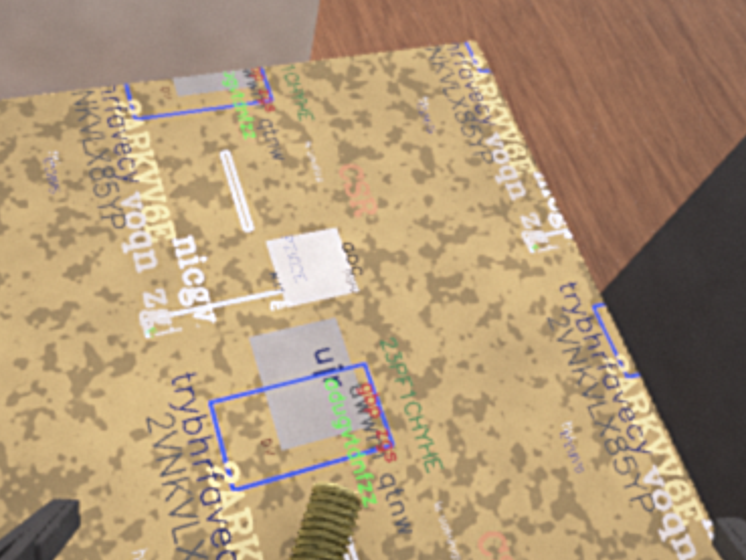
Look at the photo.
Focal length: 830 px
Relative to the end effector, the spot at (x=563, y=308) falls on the right.
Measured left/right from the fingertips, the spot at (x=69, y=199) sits 145 millimeters to the left.
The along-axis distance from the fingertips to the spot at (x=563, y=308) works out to 250 millimeters.
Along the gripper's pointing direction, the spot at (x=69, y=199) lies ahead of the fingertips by 231 millimeters.
